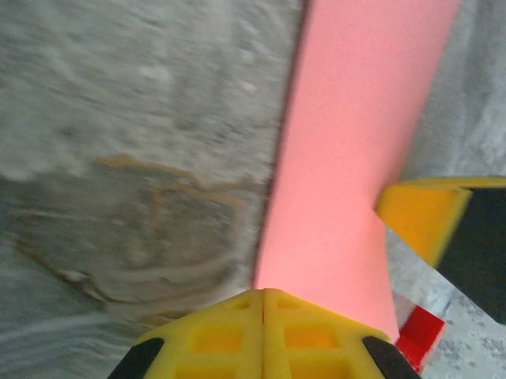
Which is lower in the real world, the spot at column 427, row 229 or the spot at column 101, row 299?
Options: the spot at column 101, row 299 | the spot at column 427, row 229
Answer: the spot at column 101, row 299
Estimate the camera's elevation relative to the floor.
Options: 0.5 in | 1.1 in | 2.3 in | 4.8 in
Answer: 2.3 in
